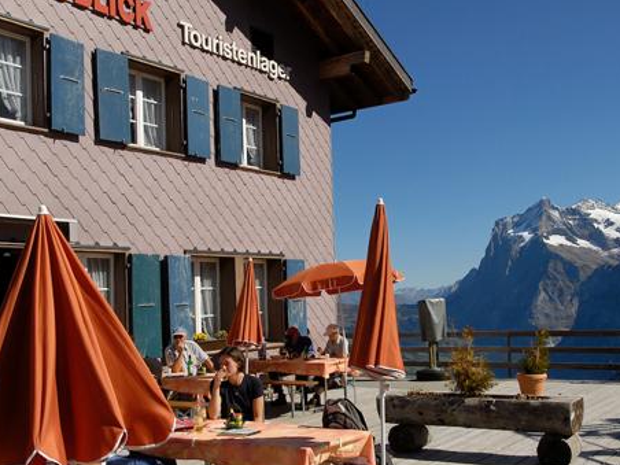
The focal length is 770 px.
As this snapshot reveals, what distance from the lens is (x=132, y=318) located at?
10.9 metres

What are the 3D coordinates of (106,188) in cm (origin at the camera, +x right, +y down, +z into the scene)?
(-283, -61, 1091)

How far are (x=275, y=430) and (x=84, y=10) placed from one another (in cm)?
727

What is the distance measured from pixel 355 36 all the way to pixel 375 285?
1041cm

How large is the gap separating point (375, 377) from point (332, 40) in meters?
11.0

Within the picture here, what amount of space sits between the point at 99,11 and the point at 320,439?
25.5 ft

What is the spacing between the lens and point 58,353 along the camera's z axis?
3476 mm

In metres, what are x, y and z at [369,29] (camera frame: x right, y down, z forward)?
(1.15, -3.87, 14.78)

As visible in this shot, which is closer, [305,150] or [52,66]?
[52,66]

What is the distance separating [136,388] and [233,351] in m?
3.63

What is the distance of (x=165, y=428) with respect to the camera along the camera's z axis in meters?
3.65

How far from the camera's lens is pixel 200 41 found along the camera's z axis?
12.7m

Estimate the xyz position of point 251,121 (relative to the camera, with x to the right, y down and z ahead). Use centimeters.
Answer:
(-106, -203, 1421)

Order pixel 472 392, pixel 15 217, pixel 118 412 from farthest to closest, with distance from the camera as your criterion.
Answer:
pixel 15 217 → pixel 472 392 → pixel 118 412

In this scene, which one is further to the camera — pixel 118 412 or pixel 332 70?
pixel 332 70

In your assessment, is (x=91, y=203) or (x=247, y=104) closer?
(x=91, y=203)

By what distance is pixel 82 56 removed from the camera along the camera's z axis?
420 inches

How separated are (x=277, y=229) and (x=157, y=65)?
3.69 meters

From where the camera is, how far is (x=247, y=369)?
36.4 feet

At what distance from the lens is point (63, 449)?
3.37 meters

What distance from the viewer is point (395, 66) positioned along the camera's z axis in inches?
606

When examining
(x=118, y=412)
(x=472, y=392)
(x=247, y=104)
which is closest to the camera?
(x=118, y=412)

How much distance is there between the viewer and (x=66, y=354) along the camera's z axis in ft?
11.4
